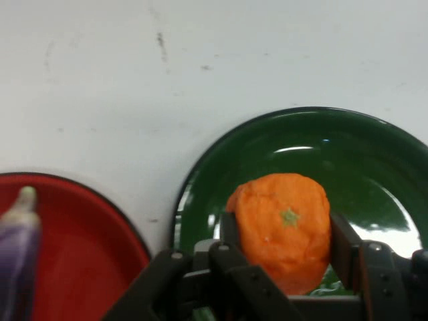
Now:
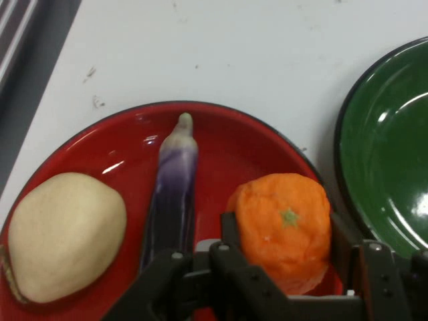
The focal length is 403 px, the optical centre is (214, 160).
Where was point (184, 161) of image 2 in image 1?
[21, 240]
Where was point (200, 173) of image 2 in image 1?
[47, 246]
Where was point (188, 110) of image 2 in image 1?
[32, 182]
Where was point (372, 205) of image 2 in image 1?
hidden
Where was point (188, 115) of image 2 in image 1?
[31, 188]
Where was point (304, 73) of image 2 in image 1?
[165, 138]
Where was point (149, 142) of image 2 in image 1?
out of view
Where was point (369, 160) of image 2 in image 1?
[210, 232]
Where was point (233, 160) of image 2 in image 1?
[81, 233]
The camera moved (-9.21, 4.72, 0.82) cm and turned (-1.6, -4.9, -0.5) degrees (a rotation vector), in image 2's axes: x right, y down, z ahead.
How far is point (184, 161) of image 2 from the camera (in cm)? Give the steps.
Match in image 1: (21, 240)
Lens distortion: small
Without the rotation = (21, 240) rotated by (1.6, 4.9, 0.5) degrees = (62, 224)
Shift in x = 62 − 184 = -122 px
Pixels from centre = 62 − 214 = -152 px
Depth = (focal length × move right − pixels from centre × move ahead) / shift = (403 × (-9.21) − (-152) × 0.82) / (-122) = (-3711.63 − (-124.64)) / (-122) = -3586.99 / (-122) = 29.4 cm
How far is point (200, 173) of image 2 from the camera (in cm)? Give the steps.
Match in image 1: (47, 246)
Lens distortion: small
Without the rotation = (47, 246) rotated by (1.6, 4.9, 0.5) degrees = (86, 231)
Shift in x = 86 − 200 = -114 px
Pixels from centre = 86 − 214 = -128 px
Depth = (focal length × move right − pixels from centre × move ahead) / shift = (403 × (-9.21) − (-128) × 0.82) / (-114) = (-3711.63 − (-104.96)) / (-114) = -3606.67 / (-114) = 31.6 cm
